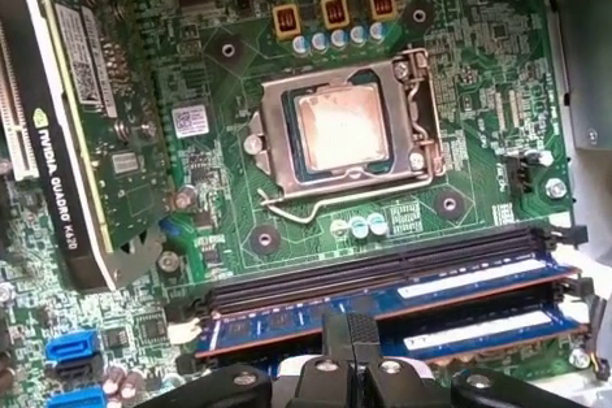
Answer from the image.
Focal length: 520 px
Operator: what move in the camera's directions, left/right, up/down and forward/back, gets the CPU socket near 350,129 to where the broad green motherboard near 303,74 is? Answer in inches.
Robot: 0.7 inches to the left / 0.8 inches up / 0.0 inches back.
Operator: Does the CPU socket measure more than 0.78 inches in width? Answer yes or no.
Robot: Yes.
